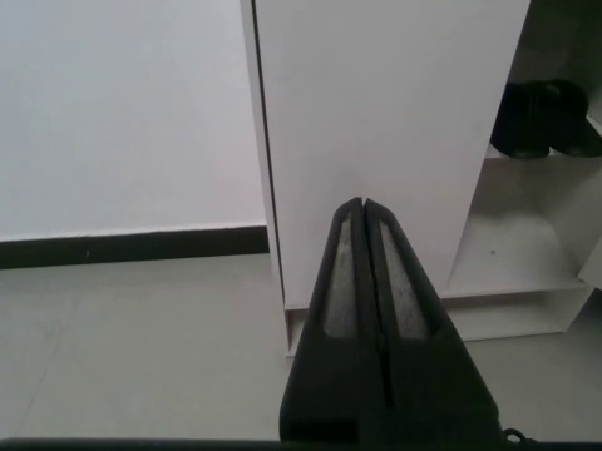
Going straight from the spot at pixel [458, 35] to the black slippers near [546, 119] covers 25.1cm.
The distance from the camera to the black slippers near [546, 119] is 48.2cm.
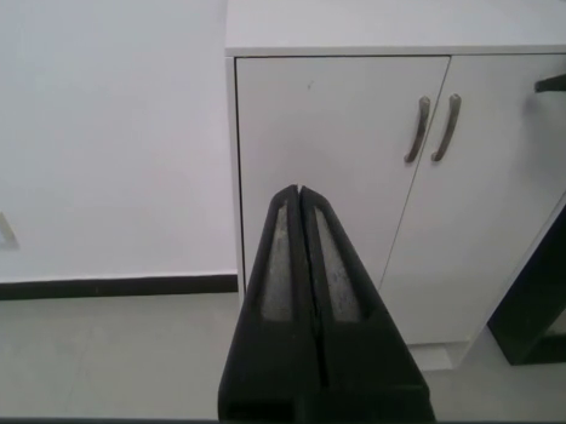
Going straight from the cabinet near [341, 164] to the spot at pixel [389, 176] covers 6.4cm.
The distance from the camera to the cabinet near [341, 164] is 44.7cm.
